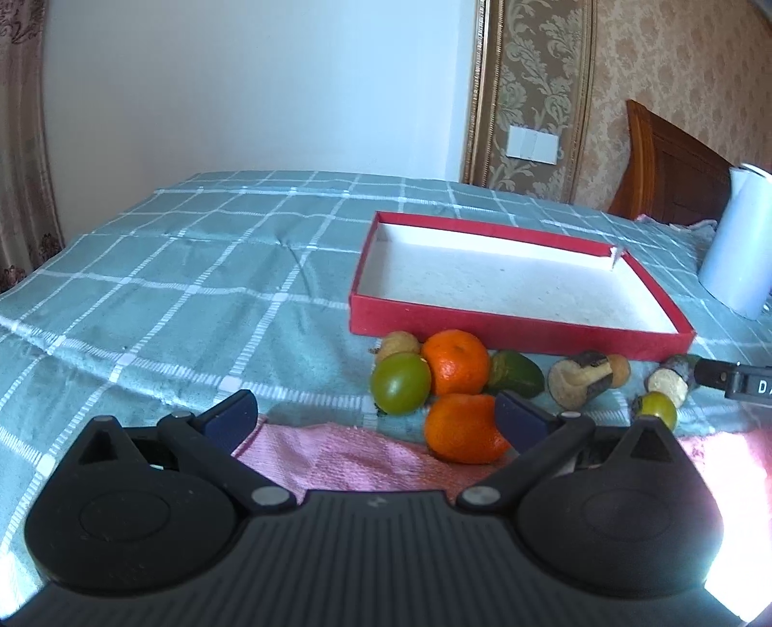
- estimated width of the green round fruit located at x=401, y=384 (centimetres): 3.3
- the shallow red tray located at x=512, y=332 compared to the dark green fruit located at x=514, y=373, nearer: dark green fruit
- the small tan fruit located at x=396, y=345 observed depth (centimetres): 21.6
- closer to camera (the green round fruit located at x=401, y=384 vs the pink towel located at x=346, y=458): pink towel
